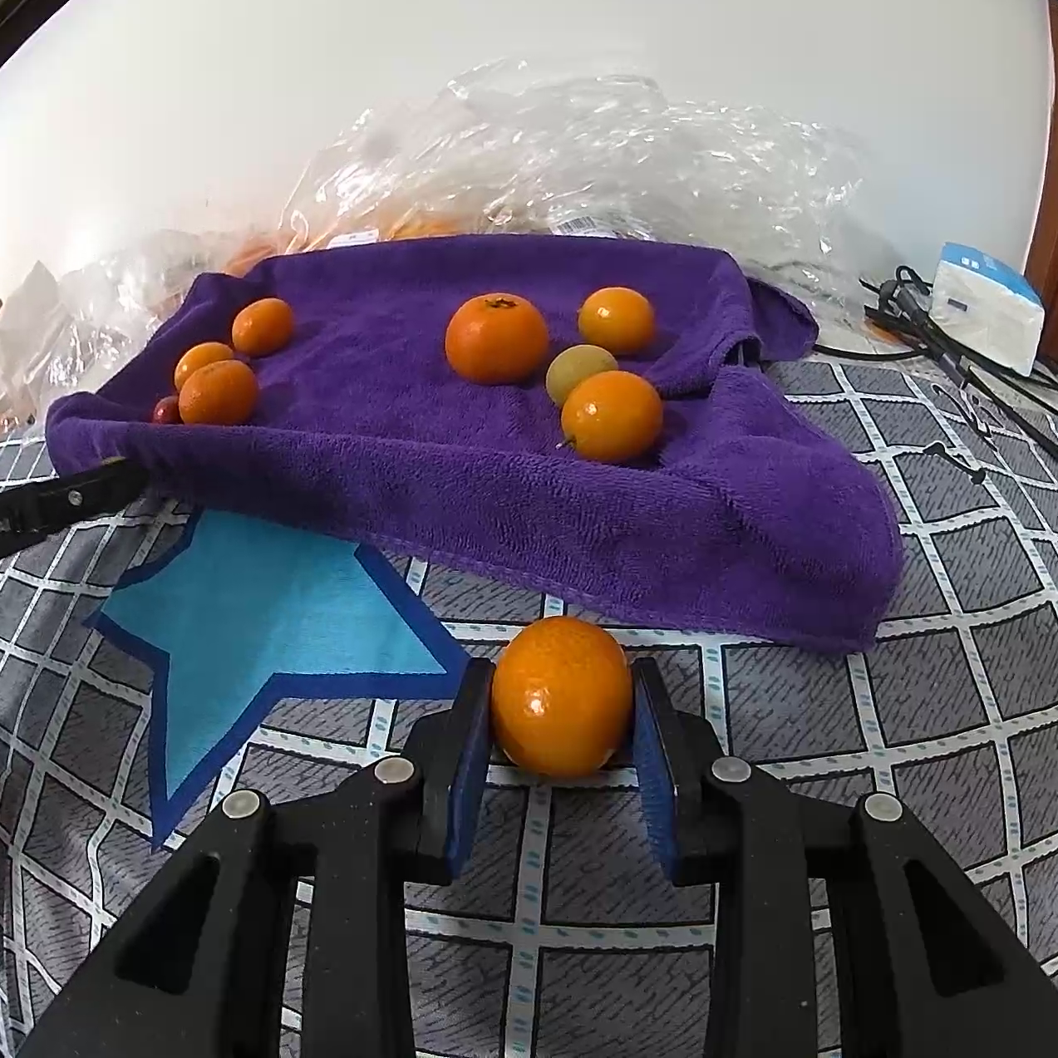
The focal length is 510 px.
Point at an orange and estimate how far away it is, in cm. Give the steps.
Position in the image: (563, 697)
Opposite edges: (491, 697), (632, 697)
Apparent span = 632 − 491 = 141 px
Real span ≈ 2.9 cm
Depth = focal length × real span / apparent span = 510 × 2.9 / 141 = 10.5 cm
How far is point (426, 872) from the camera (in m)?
0.063
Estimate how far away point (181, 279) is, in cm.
28.8
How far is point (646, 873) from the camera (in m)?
0.093
